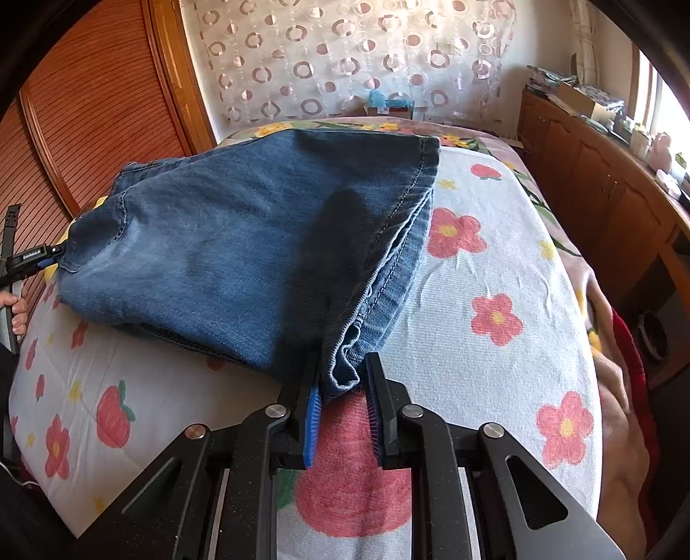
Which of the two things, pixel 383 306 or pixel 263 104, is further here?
pixel 263 104

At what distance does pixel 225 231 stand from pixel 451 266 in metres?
0.155

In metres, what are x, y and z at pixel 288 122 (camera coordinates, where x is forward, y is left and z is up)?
(1.130, 0.273, 0.875)

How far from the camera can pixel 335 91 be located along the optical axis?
143.3cm

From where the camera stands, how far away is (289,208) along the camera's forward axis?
18.3 cm

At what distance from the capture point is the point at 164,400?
4.75 inches

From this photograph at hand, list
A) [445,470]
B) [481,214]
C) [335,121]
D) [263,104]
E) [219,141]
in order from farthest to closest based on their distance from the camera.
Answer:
1. [219,141]
2. [263,104]
3. [335,121]
4. [481,214]
5. [445,470]

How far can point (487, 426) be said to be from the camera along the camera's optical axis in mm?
65

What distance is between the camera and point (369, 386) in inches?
3.65

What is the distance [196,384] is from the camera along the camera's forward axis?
0.127 m

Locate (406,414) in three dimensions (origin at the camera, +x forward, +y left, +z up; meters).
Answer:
(0.074, -0.019, -0.036)

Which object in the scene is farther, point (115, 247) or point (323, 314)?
point (115, 247)

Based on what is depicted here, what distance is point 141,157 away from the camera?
749 millimetres

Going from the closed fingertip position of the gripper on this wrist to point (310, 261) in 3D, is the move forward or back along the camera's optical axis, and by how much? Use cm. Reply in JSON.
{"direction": "forward", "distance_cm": 2.7}

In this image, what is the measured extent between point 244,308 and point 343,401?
0.234 ft

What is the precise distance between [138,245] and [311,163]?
167 mm

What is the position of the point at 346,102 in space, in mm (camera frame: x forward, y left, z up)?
(1495, -31, 1331)

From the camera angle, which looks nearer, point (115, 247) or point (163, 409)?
point (163, 409)

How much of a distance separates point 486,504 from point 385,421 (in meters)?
0.040

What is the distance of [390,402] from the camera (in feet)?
0.269

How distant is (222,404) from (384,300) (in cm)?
10.1

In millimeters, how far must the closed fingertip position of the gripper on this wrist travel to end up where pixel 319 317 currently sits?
29

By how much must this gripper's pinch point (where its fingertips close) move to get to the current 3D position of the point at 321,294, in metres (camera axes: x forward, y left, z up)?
(0.013, 0.012, 0.037)

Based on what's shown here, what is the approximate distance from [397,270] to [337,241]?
0.135ft

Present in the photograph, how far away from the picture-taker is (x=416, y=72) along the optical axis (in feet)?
4.050

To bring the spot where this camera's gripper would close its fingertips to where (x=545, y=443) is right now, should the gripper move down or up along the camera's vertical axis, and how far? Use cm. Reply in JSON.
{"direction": "down", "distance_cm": 4.1}

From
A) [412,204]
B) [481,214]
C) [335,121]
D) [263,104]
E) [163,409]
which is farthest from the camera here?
[263,104]
